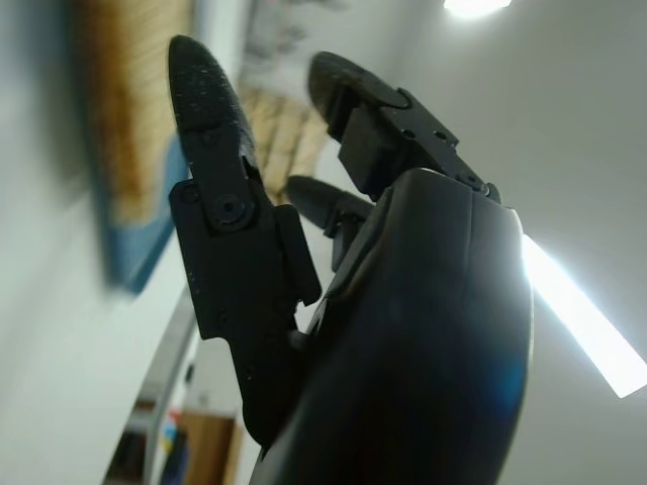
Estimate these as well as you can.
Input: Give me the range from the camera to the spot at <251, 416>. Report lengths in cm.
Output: 6.8 cm
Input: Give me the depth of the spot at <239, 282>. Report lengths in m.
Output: 0.072 m
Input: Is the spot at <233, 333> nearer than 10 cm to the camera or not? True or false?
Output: true
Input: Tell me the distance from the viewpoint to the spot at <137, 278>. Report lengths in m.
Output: 0.279 m
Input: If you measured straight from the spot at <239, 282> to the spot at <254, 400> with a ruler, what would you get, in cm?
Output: 2.7 cm
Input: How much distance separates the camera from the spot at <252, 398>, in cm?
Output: 6.8 cm
